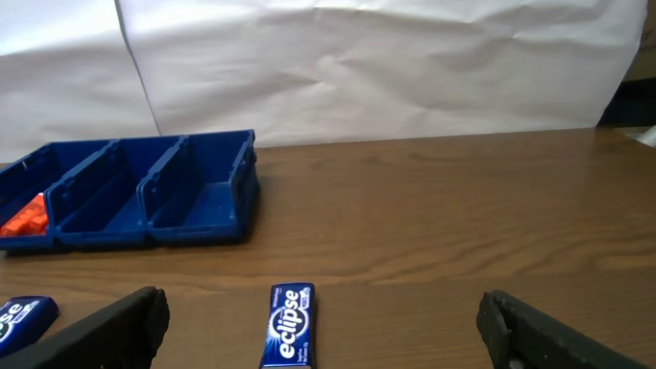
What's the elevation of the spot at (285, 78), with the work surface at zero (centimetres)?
About 12.6 centimeters.
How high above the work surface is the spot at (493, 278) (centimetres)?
About 0.0 centimeters.
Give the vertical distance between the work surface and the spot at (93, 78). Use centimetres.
About 14.4 centimeters.
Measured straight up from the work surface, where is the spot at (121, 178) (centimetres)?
About 3.7 centimeters.
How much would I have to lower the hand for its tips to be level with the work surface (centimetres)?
About 16.6 centimeters.
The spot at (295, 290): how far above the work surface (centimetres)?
About 2.2 centimeters.
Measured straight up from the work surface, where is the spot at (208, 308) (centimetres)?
About 0.0 centimeters.
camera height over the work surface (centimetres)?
About 24.3 centimeters.
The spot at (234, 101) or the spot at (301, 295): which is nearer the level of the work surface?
The spot at (301, 295).
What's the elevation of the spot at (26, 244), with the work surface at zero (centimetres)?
About 2.2 centimeters.
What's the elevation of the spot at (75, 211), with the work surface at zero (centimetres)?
About 4.4 centimeters.
